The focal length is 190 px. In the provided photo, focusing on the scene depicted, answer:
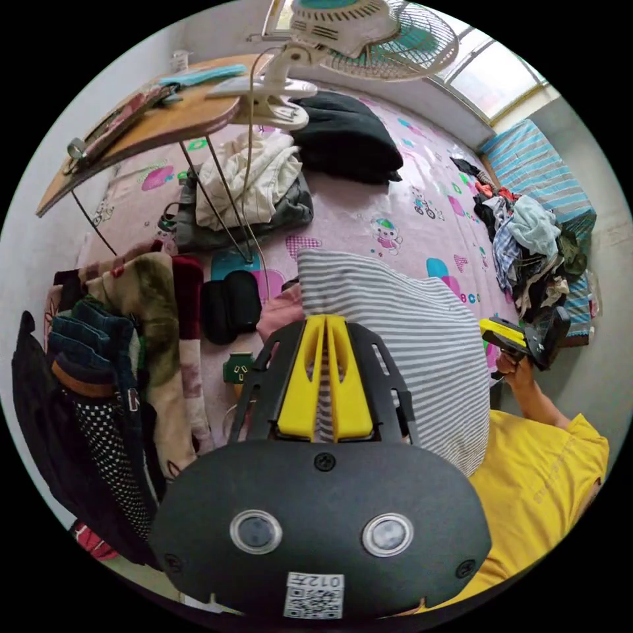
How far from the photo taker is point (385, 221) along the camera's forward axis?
0.605 metres

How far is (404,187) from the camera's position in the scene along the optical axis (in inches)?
26.14

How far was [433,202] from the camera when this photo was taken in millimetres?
704

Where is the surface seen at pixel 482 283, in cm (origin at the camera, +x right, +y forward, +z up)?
(85.0, 72.6, 19.8)

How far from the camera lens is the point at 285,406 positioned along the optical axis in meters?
0.070

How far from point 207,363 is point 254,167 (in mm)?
530

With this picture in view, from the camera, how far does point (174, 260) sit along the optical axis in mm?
366

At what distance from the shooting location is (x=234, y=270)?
45.3cm

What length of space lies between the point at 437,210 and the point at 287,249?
0.778 m

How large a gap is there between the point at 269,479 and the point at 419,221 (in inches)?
34.99

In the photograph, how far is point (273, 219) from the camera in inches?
17.55

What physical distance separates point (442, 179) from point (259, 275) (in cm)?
121.1

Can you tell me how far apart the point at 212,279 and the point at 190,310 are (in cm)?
10.8

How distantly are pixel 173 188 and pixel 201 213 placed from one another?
288 mm

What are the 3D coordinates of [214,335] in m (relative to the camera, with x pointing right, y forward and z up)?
(-0.256, 0.421, -0.035)

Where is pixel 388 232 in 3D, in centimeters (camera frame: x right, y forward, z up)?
(25.6, 60.2, 32.2)

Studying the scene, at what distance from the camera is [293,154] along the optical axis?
1.457 feet

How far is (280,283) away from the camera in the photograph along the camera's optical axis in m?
0.492

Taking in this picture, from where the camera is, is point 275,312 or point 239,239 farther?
point 239,239

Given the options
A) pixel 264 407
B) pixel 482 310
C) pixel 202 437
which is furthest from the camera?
pixel 482 310

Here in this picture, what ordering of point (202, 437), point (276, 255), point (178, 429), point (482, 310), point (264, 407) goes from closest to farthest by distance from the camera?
point (264, 407) → point (178, 429) → point (202, 437) → point (276, 255) → point (482, 310)

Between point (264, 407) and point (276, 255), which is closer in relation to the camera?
point (264, 407)

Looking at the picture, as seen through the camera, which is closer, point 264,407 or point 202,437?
point 264,407
